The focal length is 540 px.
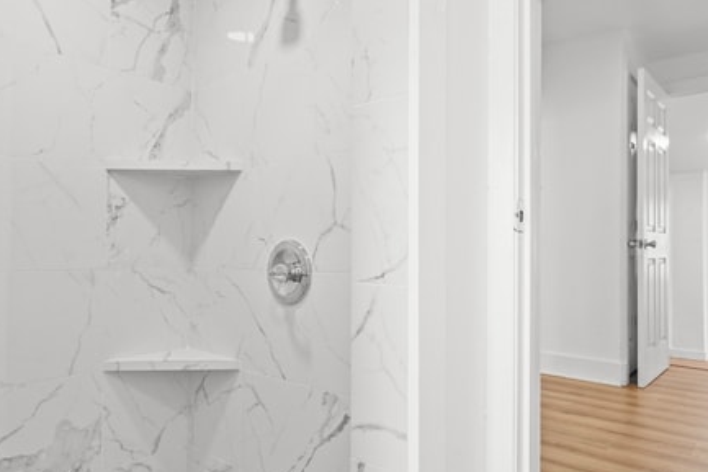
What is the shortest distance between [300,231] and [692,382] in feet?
12.5

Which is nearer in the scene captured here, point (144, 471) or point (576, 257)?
point (144, 471)

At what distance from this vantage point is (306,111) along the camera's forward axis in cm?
151

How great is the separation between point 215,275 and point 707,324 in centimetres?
897

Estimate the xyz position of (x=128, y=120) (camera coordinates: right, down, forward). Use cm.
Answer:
(-72, -37, 173)

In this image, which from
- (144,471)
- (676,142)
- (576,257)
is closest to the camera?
(144,471)

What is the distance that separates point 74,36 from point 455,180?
4.11 feet

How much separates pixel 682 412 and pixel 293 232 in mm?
2972

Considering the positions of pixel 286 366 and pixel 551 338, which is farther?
pixel 551 338

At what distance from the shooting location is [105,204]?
65.8 inches

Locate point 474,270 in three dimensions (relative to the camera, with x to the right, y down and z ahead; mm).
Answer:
(238, 69, 1068)

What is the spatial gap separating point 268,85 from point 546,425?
2.37 metres

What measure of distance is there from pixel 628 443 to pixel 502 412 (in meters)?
2.08

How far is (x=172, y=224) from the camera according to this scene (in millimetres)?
1827

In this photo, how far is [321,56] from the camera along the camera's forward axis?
4.85 ft

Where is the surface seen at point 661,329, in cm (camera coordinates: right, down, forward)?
(240, 73, 424)

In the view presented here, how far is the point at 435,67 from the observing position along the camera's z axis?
3.30 feet

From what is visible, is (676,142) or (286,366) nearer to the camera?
(286,366)

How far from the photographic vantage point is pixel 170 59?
1829 mm

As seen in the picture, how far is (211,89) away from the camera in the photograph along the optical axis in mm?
1819

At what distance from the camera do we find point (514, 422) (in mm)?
1023

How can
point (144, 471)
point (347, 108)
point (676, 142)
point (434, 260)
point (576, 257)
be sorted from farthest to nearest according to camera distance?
point (676, 142) → point (576, 257) → point (144, 471) → point (347, 108) → point (434, 260)

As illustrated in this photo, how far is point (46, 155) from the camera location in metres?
1.55
